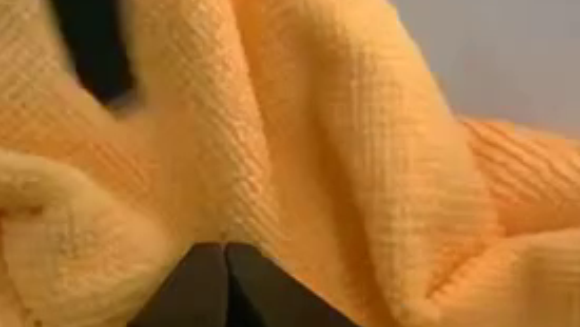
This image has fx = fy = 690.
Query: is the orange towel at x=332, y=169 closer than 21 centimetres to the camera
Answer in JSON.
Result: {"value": true}
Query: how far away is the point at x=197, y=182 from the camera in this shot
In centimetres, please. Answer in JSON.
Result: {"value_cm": 11.2}
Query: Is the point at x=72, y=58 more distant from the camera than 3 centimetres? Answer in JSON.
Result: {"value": true}
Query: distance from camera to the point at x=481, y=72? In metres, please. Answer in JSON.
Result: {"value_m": 0.185}
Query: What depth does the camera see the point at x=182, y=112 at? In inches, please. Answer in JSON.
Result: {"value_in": 4.5}
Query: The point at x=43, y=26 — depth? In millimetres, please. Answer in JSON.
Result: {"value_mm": 111}
